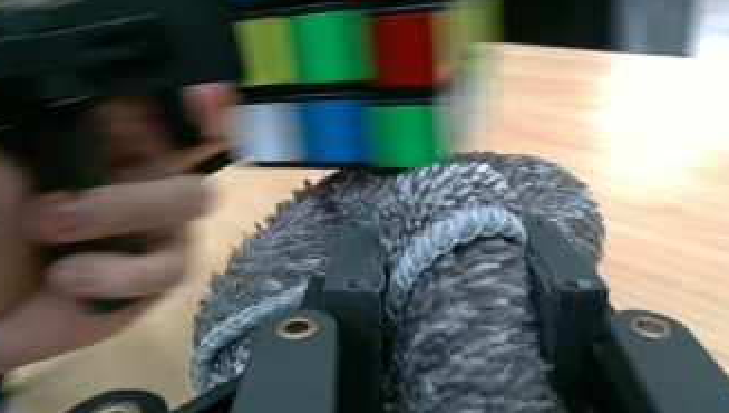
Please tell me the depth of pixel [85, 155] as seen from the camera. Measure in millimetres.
171 mm
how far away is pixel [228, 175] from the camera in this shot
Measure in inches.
19.2 in
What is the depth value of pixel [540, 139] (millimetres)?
395 mm
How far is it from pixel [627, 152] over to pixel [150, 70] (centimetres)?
34.0 cm
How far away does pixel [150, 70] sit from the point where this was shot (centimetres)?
11.3 cm
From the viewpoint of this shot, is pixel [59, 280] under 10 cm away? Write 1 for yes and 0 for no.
0
